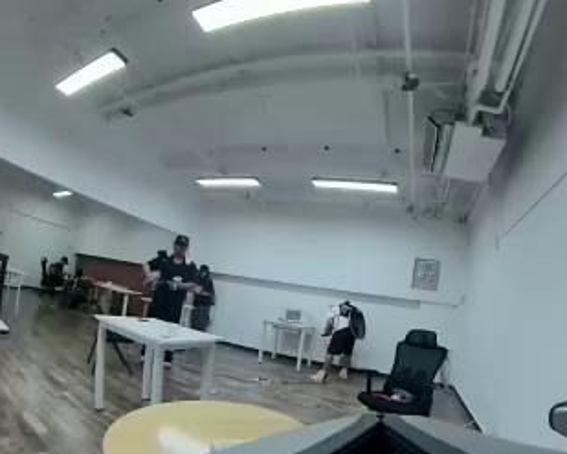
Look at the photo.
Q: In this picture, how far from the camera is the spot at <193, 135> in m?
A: The spot at <193, 135> is at a depth of 4.80 m.
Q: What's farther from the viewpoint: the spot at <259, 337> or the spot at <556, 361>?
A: Seen from the camera, of the spot at <259, 337> and the spot at <556, 361> the further one is the spot at <259, 337>.
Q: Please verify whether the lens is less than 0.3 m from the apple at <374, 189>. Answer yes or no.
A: No apple in view, so I can't say.
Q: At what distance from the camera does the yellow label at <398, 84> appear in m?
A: I don't see the yellow label anywhere in the frame.
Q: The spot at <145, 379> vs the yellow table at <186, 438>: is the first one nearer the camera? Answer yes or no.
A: No.
